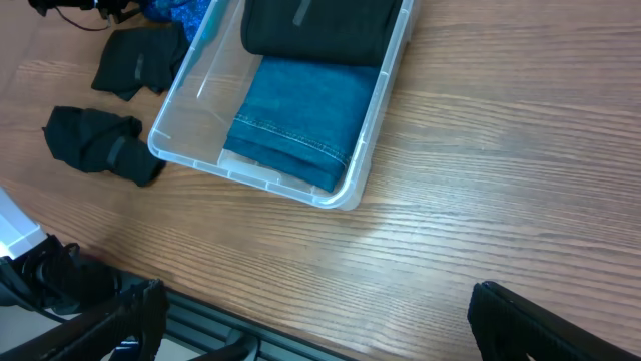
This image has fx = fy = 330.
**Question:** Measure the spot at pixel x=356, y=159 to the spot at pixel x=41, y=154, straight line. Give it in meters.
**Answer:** 0.714 m

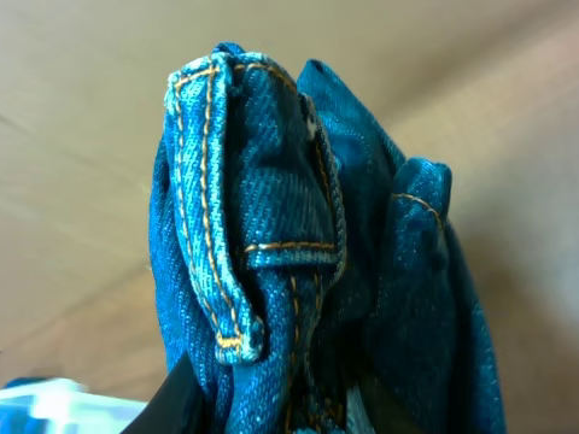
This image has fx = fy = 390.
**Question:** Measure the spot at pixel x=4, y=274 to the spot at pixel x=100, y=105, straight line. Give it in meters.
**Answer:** 0.411 m

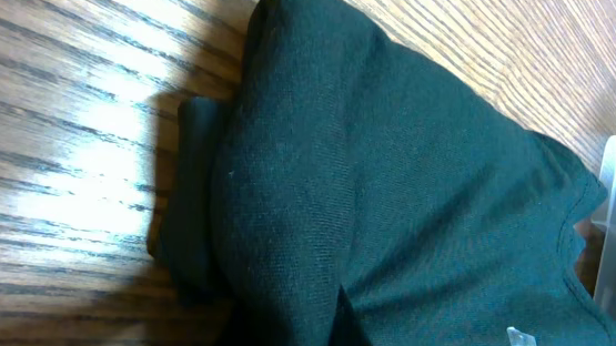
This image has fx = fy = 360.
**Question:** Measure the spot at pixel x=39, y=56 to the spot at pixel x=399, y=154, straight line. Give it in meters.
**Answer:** 0.100 m

